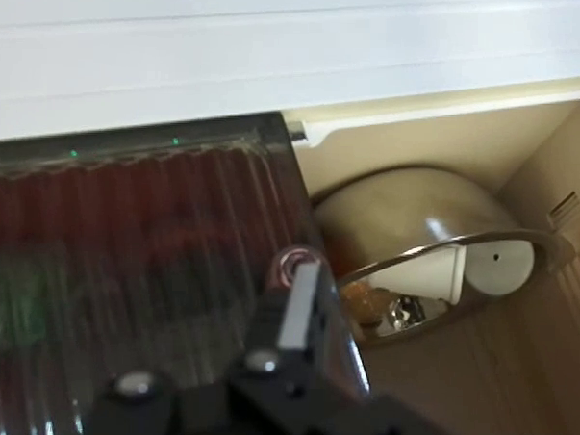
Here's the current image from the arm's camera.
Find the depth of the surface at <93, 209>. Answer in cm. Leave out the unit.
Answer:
24.5
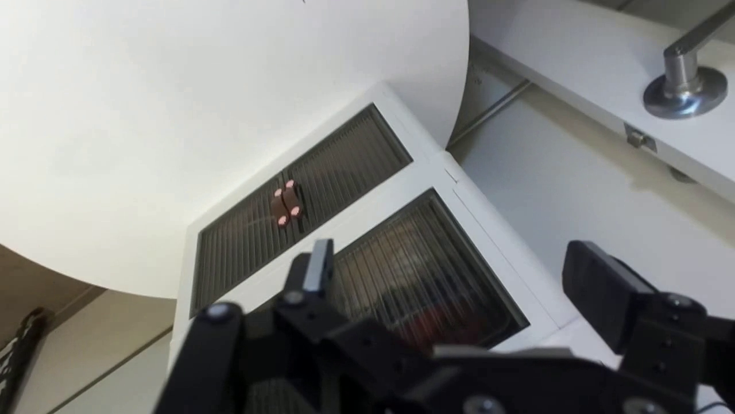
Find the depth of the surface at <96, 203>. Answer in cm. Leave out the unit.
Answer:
72.0
